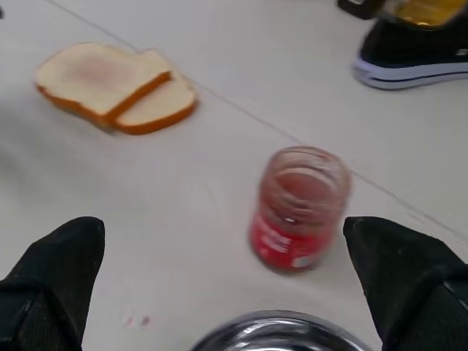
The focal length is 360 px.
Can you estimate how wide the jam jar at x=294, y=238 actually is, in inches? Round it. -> 2 inches or so.
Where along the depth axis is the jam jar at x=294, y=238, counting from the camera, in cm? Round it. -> It's about 23 centimeters away.
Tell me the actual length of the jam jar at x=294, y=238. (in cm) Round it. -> I make the jam jar at x=294, y=238 about 9 centimeters.
